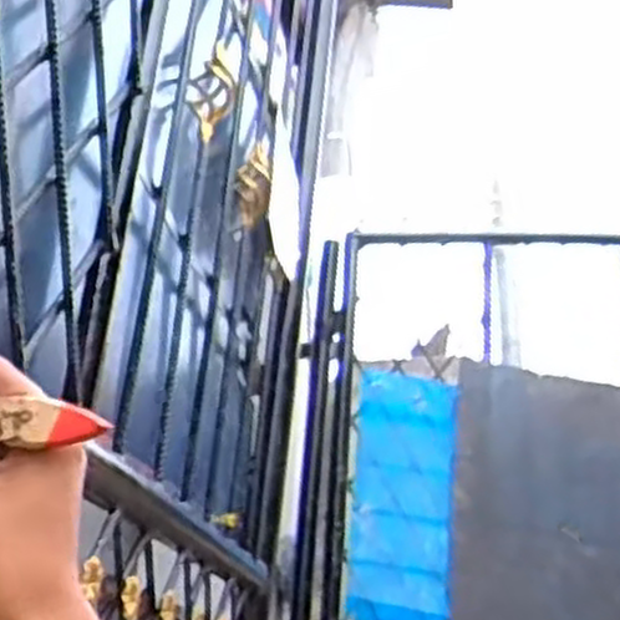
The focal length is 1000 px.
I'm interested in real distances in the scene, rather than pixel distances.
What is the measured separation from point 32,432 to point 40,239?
0.483m

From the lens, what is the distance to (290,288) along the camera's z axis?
163.1 cm

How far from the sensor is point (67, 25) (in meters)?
0.918

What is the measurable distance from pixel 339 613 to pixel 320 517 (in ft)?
0.735

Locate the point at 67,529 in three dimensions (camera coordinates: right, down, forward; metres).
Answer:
(-0.101, 0.092, 0.417)

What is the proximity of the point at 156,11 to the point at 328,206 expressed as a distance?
5.495ft

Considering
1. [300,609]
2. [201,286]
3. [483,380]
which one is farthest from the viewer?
[483,380]

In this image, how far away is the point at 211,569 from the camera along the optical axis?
1.268 meters

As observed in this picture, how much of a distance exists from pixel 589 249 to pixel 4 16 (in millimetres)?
2234

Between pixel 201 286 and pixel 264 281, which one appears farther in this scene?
pixel 264 281

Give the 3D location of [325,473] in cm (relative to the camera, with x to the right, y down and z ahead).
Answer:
(3.4, 39.3, 245.7)

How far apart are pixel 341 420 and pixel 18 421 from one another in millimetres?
2089

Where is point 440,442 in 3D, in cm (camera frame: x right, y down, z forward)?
(31.6, 32.3, 252.0)

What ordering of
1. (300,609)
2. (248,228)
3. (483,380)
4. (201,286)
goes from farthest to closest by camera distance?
(483,380) → (300,609) → (248,228) → (201,286)

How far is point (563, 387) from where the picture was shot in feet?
8.993

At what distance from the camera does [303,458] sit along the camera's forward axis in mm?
2492

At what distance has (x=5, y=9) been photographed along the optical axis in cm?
83.5

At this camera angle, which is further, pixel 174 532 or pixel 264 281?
pixel 264 281

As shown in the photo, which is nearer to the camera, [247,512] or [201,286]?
[201,286]

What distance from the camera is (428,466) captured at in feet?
8.218

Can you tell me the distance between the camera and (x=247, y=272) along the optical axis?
145.8 cm

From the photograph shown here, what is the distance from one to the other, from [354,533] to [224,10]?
1.471 meters

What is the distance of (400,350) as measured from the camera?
295.7 cm
